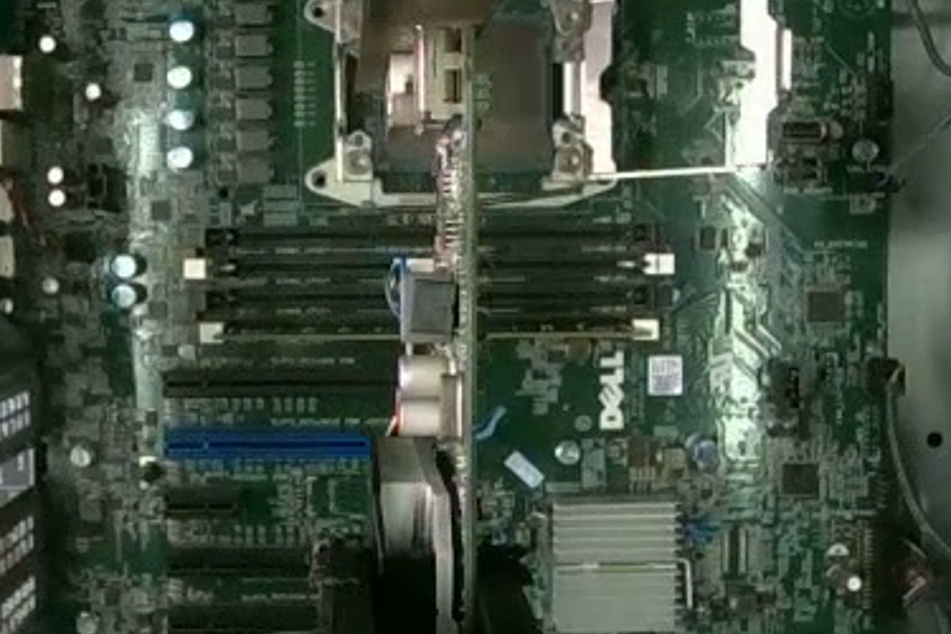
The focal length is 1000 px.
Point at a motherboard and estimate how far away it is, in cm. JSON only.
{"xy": [670, 90], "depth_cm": 33.0}
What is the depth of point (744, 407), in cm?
33.3
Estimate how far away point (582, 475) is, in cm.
33.6
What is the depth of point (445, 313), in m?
0.148
